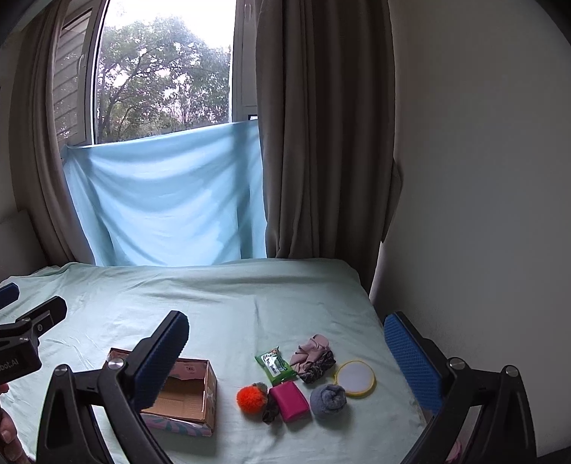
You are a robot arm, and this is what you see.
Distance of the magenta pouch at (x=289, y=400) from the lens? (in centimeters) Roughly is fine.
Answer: 41
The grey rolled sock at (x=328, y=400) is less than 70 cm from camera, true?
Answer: yes
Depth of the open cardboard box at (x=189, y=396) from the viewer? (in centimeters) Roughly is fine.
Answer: 43
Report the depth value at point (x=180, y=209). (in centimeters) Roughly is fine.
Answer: 104
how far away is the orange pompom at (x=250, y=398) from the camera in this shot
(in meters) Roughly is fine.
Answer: 0.41
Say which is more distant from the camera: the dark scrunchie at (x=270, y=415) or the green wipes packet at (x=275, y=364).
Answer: green wipes packet
